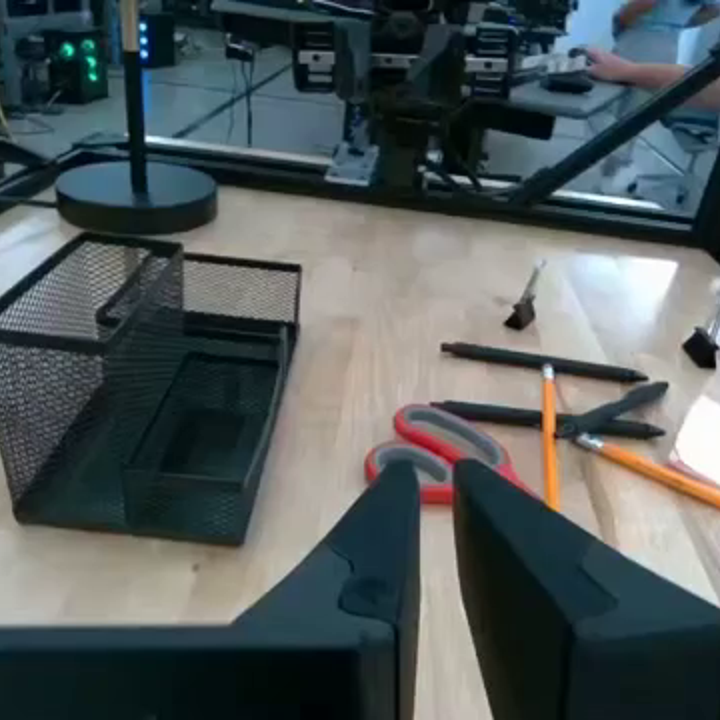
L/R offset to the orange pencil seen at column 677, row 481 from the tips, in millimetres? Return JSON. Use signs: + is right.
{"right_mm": 157}
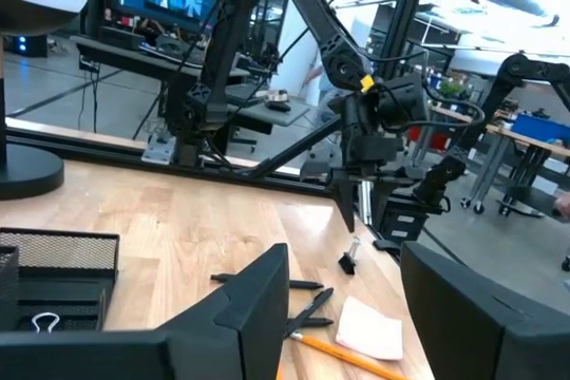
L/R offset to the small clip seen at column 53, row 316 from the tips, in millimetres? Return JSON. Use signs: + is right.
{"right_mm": -208}
